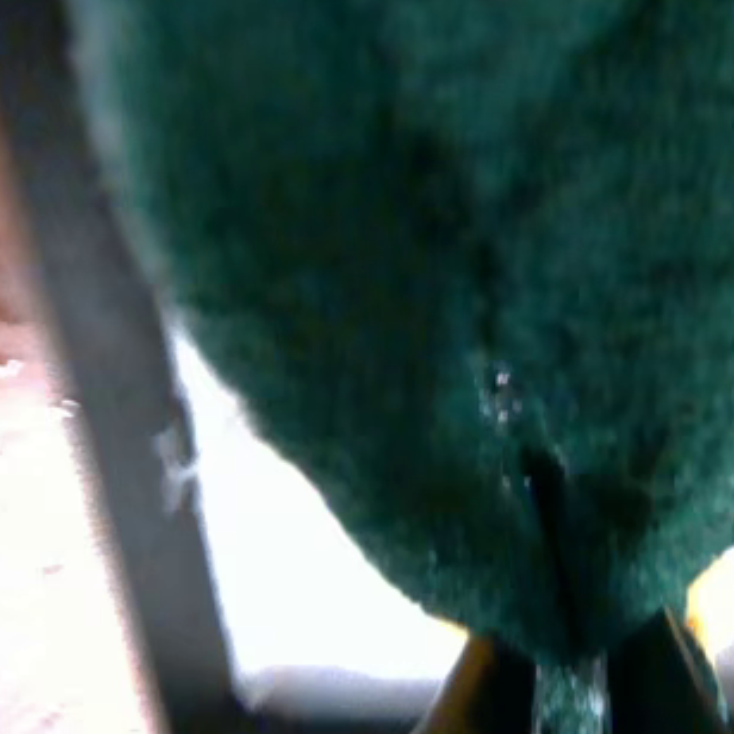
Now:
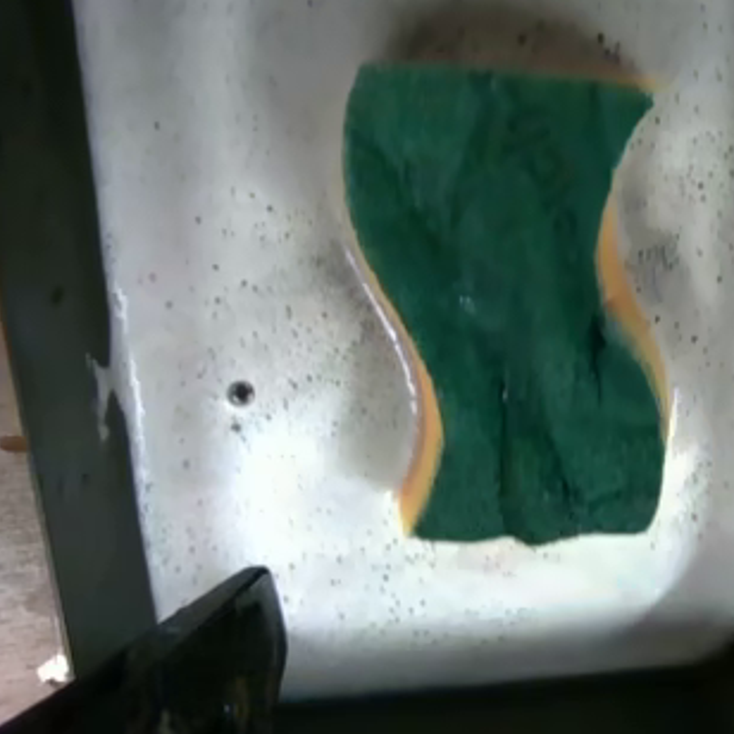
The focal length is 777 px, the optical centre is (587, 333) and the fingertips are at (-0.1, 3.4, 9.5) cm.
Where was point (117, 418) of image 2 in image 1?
[188, 513]
